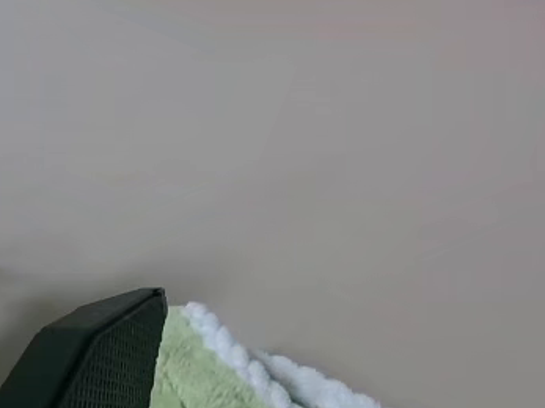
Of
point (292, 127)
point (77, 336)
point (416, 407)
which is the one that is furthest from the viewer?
point (292, 127)

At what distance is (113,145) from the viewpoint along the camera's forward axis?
0.342 m

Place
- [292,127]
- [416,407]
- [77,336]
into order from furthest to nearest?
[292,127]
[416,407]
[77,336]

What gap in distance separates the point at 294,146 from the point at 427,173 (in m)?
0.071

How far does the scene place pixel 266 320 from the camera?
21.9cm

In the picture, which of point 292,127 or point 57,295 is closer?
point 57,295

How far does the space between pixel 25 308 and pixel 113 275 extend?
3.5 cm

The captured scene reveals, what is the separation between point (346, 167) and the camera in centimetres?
30.4

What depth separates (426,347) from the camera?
20.5 centimetres

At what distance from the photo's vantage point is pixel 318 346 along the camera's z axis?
208 mm

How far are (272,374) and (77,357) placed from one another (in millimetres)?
134

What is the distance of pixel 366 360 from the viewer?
7.91 inches

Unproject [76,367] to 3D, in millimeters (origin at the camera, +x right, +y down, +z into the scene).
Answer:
(-22, 18, 69)

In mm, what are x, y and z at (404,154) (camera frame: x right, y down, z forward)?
(66, -25, 310)

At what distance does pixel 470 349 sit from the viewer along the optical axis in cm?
20.2

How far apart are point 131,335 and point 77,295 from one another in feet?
0.556

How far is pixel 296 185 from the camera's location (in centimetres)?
29.4

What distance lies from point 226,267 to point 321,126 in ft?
0.408

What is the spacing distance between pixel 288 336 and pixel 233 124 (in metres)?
0.168

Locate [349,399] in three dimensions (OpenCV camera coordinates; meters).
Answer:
(0.023, 0.059, 0.183)

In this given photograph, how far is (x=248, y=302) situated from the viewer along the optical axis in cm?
22.9
